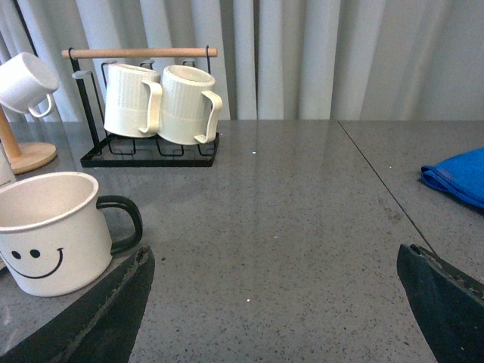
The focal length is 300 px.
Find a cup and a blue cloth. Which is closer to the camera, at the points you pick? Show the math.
Cup: at (45, 234), depth ≈ 23.6 cm
Blue cloth: at (462, 178), depth ≈ 42.4 cm
Compare the depths: 23.6 < 42.4
Closer to the camera: cup
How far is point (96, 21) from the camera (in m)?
0.601
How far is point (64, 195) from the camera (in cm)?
30.8
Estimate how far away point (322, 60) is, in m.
0.649
